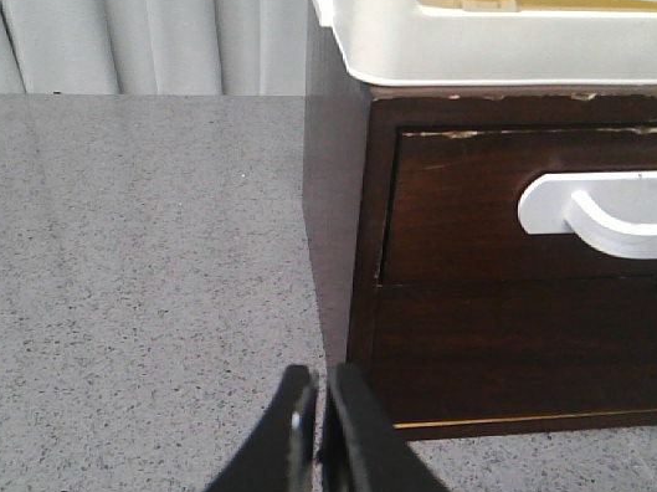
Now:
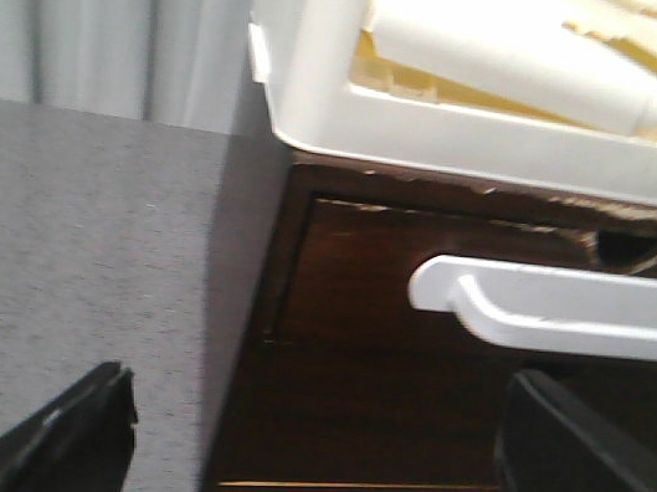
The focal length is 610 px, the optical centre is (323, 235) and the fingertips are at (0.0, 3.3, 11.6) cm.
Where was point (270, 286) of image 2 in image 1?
[369, 231]
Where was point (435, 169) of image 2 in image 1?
[526, 83]
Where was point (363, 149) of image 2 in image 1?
[444, 74]
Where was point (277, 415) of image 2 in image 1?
[401, 359]
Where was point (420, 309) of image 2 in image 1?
[534, 234]
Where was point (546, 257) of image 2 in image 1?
out of view
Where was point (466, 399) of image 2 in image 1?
[598, 322]
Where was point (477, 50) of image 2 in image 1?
out of view
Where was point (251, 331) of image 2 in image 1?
[359, 278]
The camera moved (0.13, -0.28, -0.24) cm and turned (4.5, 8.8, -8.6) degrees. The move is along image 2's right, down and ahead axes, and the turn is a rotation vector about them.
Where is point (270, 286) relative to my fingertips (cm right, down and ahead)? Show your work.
Match in image 1: (369, 231)
Lens distortion: small
With the camera's turn undone = (369, 231) rotated by (-4.5, -8.8, 8.6) degrees = (272, 279)
Shift in y = 279 - 286 = -7 px, too small to triangulate
Depth ~ 26.9 cm
Right of the camera = (x - centre x) * depth / focal length = (270 - 323) * 26.9 / 610 = -2.3 cm
Down from the camera = (y - centre y) * depth / focal length = (286 - 235) * 26.9 / 610 = 2.2 cm
Offset = (right, down, depth) - fingertips = (-2.3, 2.2, 26.9) - (0.0, 3.3, 11.6) = (-2.3, -1.1, 15.3) cm
Between the fingers? no
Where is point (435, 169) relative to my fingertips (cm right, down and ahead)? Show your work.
Match in image 1: (526, 83)
Lens distortion: small
With the camera's turn undone = (526, 83) rotated by (-4.5, -8.8, 8.6) degrees = (440, 161)
Shift in y = 161 - 169 = -8 px, too small to triangulate
Depth ~ 26.1 cm
Right of the camera = (x - centre x) * depth / focal length = (435 - 323) * 26.1 / 610 = 4.8 cm
Down from the camera = (y - centre y) * depth / focal length = (169 - 235) * 26.1 / 610 = -2.8 cm
Offset = (right, down, depth) - fingertips = (4.8, -2.8, 26.1) - (0.0, 3.3, 11.6) = (4.8, -6.1, 14.5) cm
Between the fingers? no
